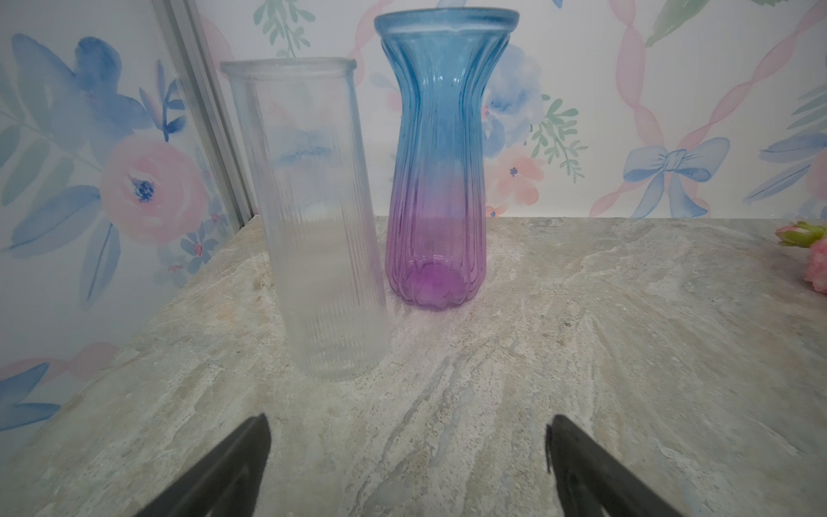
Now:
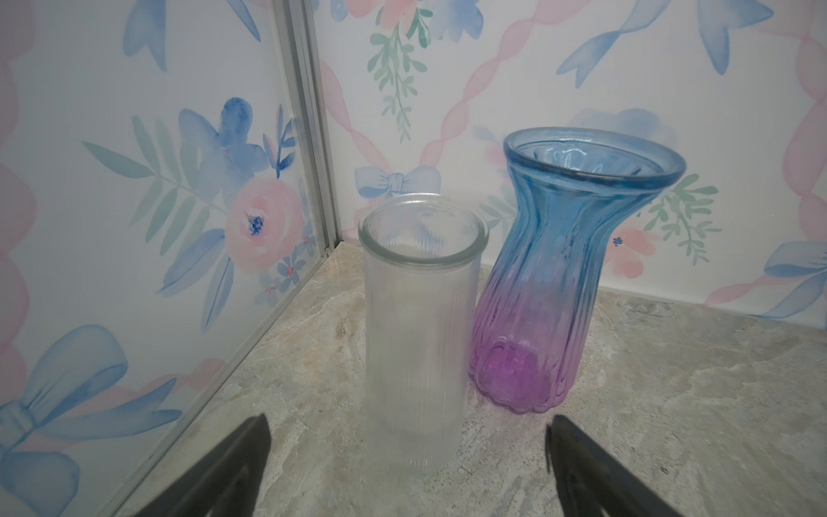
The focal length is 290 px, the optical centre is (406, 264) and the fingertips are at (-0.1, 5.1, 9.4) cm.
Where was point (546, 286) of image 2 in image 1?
[435, 151]
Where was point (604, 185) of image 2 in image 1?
[454, 19]
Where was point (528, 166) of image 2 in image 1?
[392, 20]
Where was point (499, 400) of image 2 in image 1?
[422, 301]
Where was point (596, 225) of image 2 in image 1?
[461, 77]
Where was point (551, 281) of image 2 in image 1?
[438, 144]
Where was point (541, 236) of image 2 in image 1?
[422, 105]
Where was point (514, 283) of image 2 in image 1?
[410, 171]
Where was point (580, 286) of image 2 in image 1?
[464, 152]
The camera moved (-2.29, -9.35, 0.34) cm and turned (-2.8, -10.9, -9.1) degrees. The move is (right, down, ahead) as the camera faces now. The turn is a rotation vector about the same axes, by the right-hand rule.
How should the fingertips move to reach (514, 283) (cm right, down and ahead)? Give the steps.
Same point in image 1: (410, 171)
Lens distortion: small
Without the rotation = (410, 171) rotated by (2.8, 10.9, 9.1) degrees = (483, 159)
Disparity in y = 159 - 283 = -124 px
Pixels from centre = 159 - 264 = -105 px
Depth = (focal length * move down - pixels from centre * move ahead) / disparity = (290 * (-9.35) - (-105) * 0.34) / (-124) = (-2711.5 - (-35.7)) / (-124) = -2675.8 / (-124) = 21.6 cm
Right of the camera = (x - centre x) * depth / focal length = (514 - 406) * 21.6 / 290 = 8.0 cm
Down from the camera = (y - centre y) * depth / focal length = (283 - 264) * 21.6 / 290 = 1.4 cm
Offset = (right, down, depth) - fingertips = (8.0, 1.4, 21.6) - (-0.1, 5.1, 9.4) = (8.1, -3.7, 12.2) cm
If I closed now, would that point be between the fingertips? no
